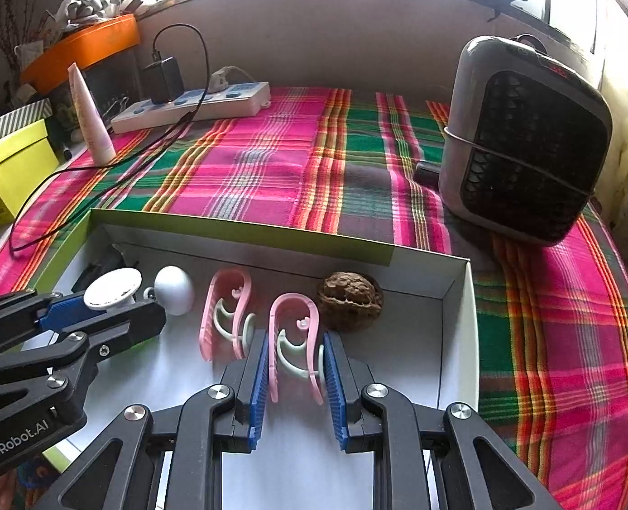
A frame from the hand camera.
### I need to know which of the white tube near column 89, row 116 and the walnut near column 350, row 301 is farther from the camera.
the white tube

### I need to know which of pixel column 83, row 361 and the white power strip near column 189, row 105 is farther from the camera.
the white power strip near column 189, row 105

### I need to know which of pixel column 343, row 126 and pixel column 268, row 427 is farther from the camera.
pixel column 343, row 126

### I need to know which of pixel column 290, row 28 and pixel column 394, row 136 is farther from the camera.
pixel column 290, row 28

